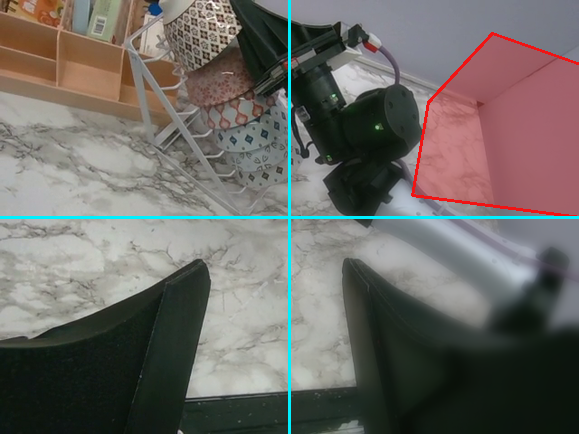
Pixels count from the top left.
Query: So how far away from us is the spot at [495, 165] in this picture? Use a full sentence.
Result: Along the camera's viewing axis, the spot at [495, 165] is 38.9 inches out.
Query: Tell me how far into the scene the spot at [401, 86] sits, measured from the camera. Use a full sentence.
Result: The spot at [401, 86] has a depth from the camera of 14.3 inches.
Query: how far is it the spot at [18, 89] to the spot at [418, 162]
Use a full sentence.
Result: The estimated distance from the spot at [418, 162] to the spot at [18, 89] is 30.6 inches.
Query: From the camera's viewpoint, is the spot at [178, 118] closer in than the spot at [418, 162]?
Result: Yes
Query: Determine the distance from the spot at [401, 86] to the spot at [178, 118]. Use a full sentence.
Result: In the real scene, the spot at [401, 86] and the spot at [178, 118] are separated by 11.2 inches, point to point.
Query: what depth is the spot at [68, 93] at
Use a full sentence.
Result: As far as I can tell, the spot at [68, 93] is 20.2 inches from the camera.
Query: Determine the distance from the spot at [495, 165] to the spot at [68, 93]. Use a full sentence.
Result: The spot at [68, 93] lies at a distance from the spot at [495, 165] of about 40.0 inches.
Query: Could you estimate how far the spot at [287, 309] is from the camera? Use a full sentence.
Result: From where the picture was taken, the spot at [287, 309] is about 23.9 inches away.
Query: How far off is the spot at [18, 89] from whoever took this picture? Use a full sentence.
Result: As far as I can tell, the spot at [18, 89] is 19.9 inches from the camera.
